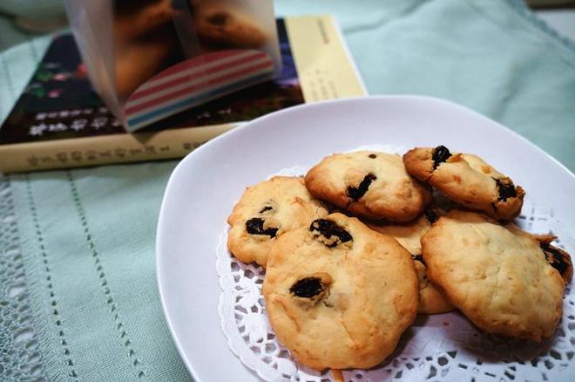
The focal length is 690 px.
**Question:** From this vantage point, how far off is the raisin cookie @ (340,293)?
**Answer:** 26.6 centimetres

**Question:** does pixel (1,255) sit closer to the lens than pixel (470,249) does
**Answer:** No

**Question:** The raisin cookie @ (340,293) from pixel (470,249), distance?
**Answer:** 5.5 centimetres

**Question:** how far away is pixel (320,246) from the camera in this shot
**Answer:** 28.0 centimetres

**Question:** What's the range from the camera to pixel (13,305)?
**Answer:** 32.1 centimetres

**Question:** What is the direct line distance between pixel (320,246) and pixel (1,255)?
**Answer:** 17.1 centimetres

